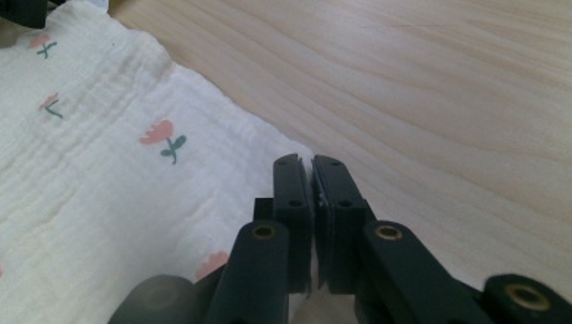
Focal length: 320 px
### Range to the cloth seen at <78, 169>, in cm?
15.3 cm

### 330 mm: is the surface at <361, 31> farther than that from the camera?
no

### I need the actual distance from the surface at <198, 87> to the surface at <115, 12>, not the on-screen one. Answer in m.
0.114 m

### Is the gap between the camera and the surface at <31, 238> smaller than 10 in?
yes

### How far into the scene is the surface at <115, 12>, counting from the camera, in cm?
22.1 cm

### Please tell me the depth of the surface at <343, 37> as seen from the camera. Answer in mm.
168 mm

